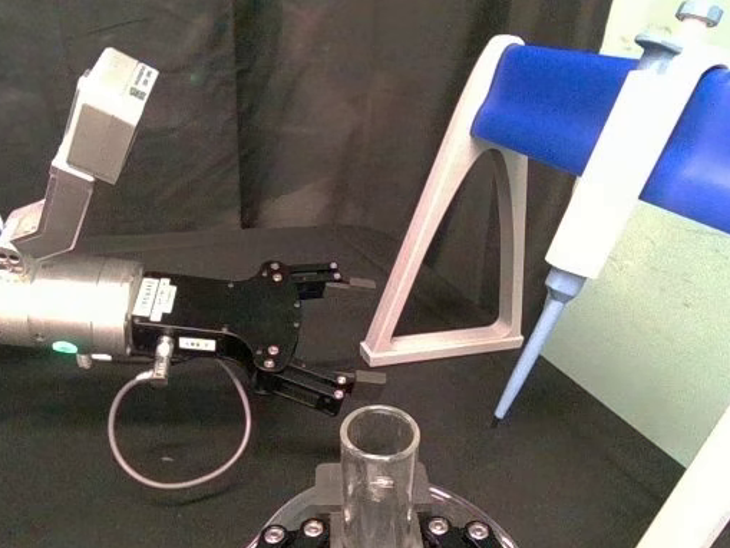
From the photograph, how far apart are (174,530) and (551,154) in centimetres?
32.8

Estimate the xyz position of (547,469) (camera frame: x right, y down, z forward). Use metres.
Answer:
(0.133, 0.144, 0.417)

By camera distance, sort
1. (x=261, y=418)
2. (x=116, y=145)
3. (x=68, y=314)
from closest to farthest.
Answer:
(x=116, y=145), (x=68, y=314), (x=261, y=418)

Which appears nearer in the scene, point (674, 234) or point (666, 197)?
point (666, 197)

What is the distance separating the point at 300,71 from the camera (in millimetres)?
722

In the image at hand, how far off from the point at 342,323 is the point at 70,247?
0.321 m

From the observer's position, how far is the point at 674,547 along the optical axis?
0.257 metres

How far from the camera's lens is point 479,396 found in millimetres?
488

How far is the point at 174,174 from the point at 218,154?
0.061 meters

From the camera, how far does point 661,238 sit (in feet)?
2.492

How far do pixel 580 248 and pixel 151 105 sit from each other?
0.535 meters

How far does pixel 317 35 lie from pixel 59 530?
0.611 meters

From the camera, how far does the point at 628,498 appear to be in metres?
0.401

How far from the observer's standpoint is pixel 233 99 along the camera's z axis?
0.690m

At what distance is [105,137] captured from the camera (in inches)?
8.84

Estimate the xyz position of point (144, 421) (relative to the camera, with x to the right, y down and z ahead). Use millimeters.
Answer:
(-161, 107, 396)

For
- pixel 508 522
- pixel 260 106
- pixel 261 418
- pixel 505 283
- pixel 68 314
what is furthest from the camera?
pixel 260 106

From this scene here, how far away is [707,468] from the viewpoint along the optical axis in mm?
249

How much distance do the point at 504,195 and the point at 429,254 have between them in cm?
38.9

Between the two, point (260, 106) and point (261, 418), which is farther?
point (260, 106)

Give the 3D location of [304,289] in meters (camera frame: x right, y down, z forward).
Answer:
(-0.040, 0.010, 0.375)

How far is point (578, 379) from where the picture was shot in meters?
0.922
